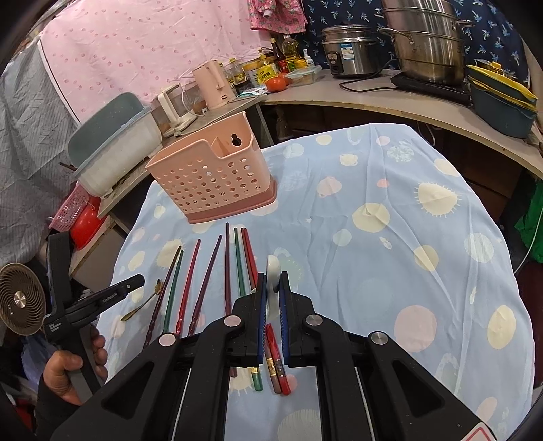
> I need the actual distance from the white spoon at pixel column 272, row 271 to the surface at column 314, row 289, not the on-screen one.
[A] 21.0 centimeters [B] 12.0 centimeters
[B] 12.0 centimeters
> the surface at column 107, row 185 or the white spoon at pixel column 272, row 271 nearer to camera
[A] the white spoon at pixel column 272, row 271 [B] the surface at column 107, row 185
[A] the white spoon at pixel column 272, row 271
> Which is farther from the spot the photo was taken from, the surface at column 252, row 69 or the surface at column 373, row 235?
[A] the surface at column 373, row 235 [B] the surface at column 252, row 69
[B] the surface at column 252, row 69
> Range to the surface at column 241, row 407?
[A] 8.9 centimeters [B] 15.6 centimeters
[B] 15.6 centimeters
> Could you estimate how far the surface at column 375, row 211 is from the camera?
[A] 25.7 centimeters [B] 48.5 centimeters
[A] 25.7 centimeters
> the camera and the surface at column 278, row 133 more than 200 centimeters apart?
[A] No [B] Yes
[A] No
